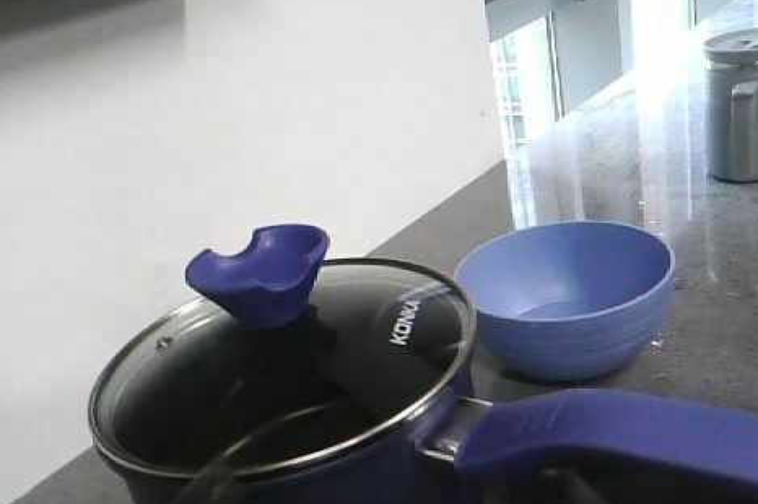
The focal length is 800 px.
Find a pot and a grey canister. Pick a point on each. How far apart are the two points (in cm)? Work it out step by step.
Pot: pixel (340, 412), depth ≈ 29.1 cm
Grey canister: pixel (755, 69), depth ≈ 71.2 cm
Gap across the image ≈ 41.7 cm
Depth gap = 71.2 − 29.1 = 42.1 cm
Distance = √(gap across the image² + depth gap²) = √(41.7² + 42.1²) = 59.3 cm
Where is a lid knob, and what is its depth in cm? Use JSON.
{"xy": [264, 282], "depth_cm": 31.3}
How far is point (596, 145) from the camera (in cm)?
92.7
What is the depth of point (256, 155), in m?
0.655
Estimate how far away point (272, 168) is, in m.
0.671
